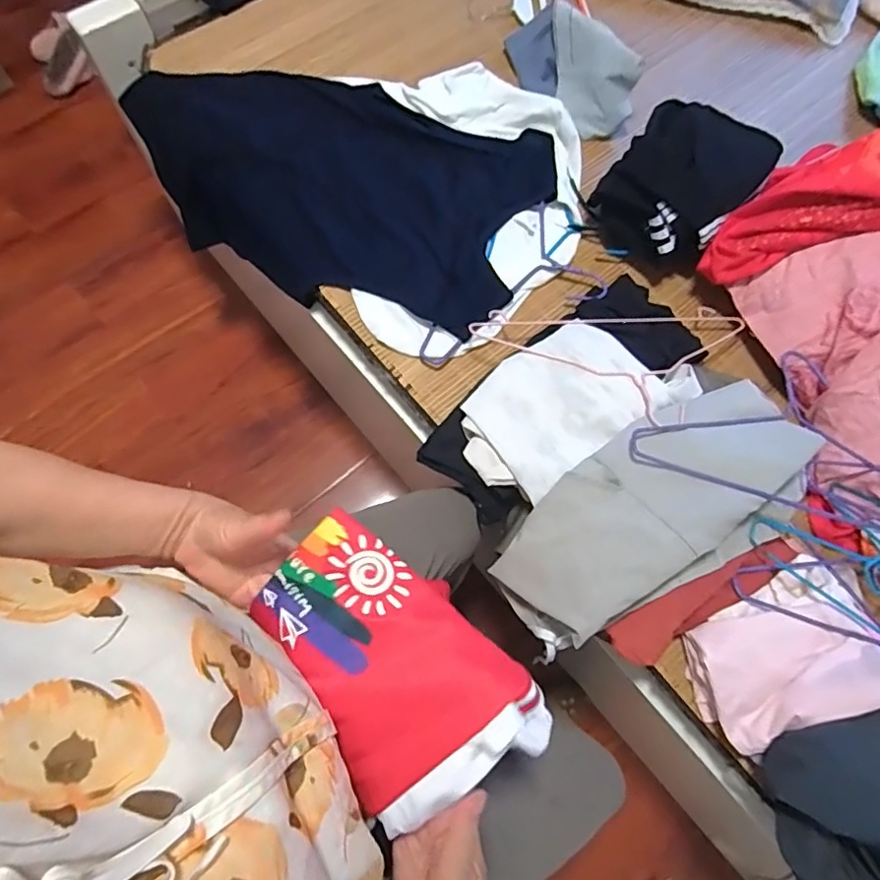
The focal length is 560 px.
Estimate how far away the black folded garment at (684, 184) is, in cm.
78.1
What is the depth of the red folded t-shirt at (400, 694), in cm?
40.7
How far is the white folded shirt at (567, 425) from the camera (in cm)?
67.2
